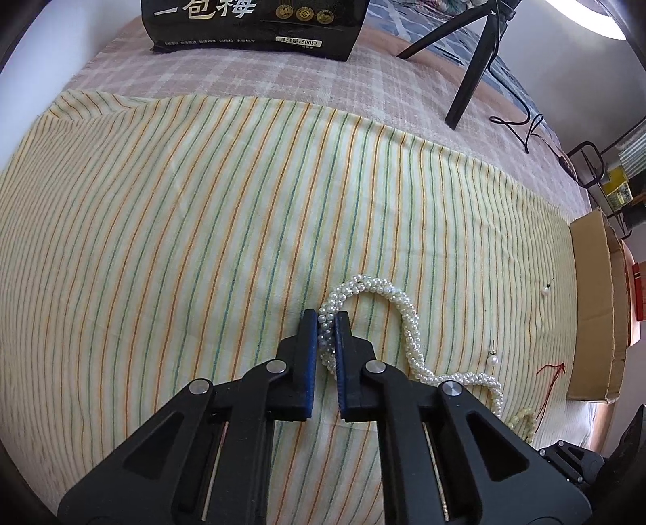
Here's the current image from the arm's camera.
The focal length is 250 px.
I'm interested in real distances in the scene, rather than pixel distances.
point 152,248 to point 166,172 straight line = 4.7 cm.
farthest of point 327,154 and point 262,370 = Point 327,154.
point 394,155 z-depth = 16.6 cm.
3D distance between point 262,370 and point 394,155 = 16.0 cm.
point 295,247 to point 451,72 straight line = 37.1 cm.
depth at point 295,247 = 12.7 cm.
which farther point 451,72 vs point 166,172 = Point 451,72.
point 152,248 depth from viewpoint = 10.7 cm.
